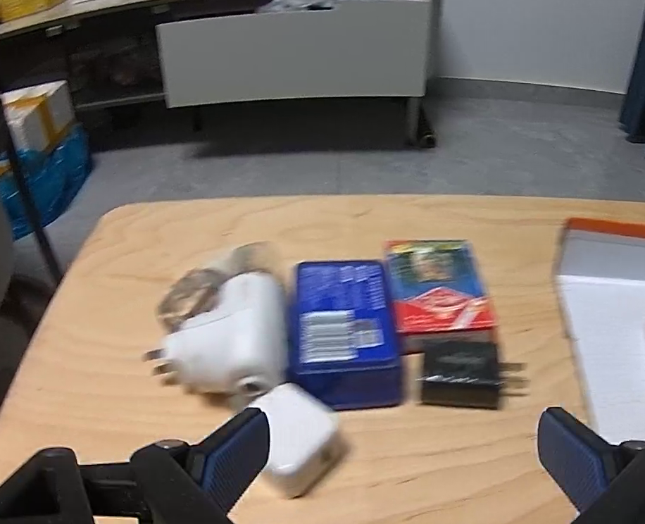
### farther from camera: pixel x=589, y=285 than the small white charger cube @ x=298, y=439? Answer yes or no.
yes

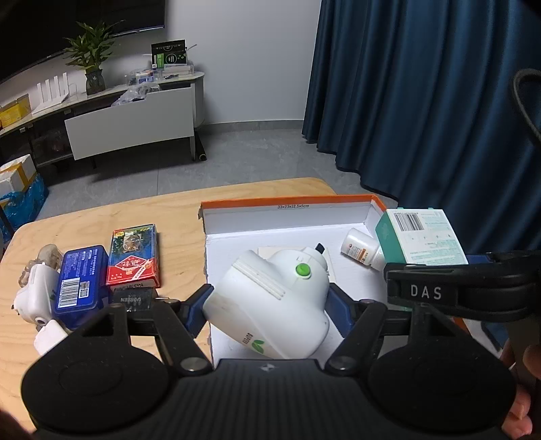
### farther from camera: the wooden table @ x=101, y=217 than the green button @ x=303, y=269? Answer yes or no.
yes

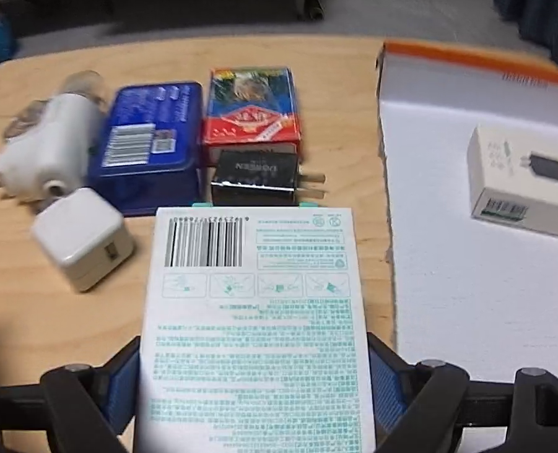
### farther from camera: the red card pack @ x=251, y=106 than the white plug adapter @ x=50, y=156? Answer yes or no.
yes

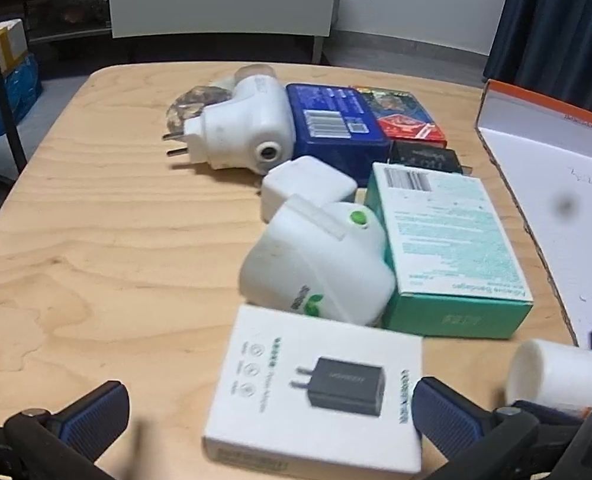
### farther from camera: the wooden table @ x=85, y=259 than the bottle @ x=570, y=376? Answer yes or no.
yes

